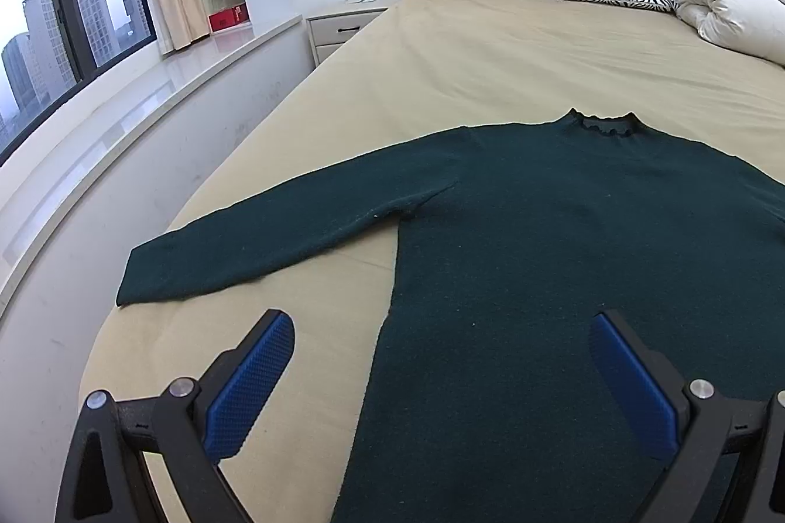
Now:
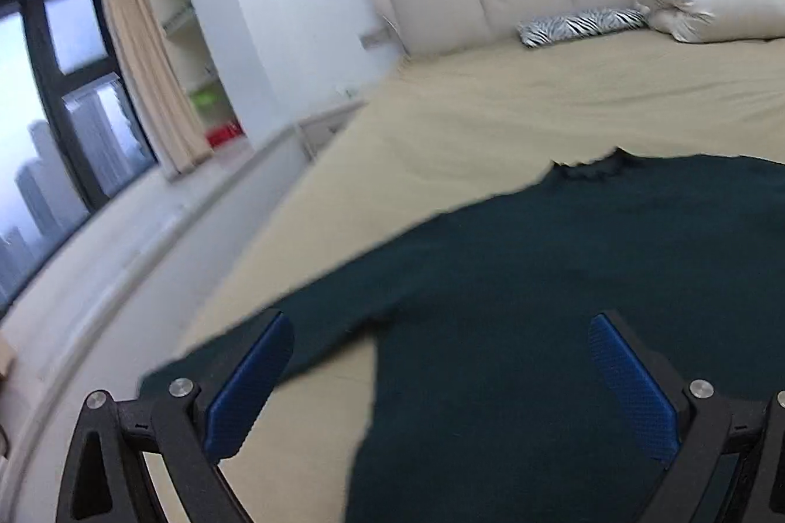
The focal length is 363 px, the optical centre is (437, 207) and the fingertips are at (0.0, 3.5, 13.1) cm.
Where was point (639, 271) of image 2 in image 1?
[637, 223]
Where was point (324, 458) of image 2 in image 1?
[341, 339]
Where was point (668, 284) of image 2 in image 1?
[660, 241]
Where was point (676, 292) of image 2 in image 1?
[666, 250]
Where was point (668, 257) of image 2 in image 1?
[662, 219]
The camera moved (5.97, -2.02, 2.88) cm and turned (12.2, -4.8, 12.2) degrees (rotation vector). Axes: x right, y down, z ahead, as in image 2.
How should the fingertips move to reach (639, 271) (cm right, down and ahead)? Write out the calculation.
Same point in image 1: (637, 223)
Lens distortion: large, but it has little effect on this depth
Corrected for the turn = (637, 223) rotated by (-12.2, 4.8, -12.2) degrees = (690, 255)
Parallax in x = 690 - 639 = 51 px
Pixels from centre = 690 - 437 = 253 px
Depth = (focal length * move right - pixels from centre * move ahead) / parallax = (363 * 5.97 - 253 * 2.88) / 51 = (2167.11 - 728.64) / 51 = 1438.47 / 51 = 28.2 cm
Right of the camera: about 17.9 cm
Down from the camera: about 5.6 cm
From the fingertips = (right, down, depth) - fingertips = (17.9, 5.6, 28.2) - (0.0, 3.5, 13.1) = (17.9, 2.1, 15.1) cm
Between the fingers? no
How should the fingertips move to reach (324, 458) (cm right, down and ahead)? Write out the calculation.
Same point in image 1: (341, 339)
Lens distortion: too large to triangulate
Depth: about 22.5 cm
Right of the camera: about -8.8 cm
Down from the camera: about 19.7 cm
From the fingertips = (right, down, depth) - fingertips = (-8.8, 19.7, 22.5) - (0.0, 3.5, 13.1) = (-8.8, 16.2, 9.4) cm
Between the fingers? no
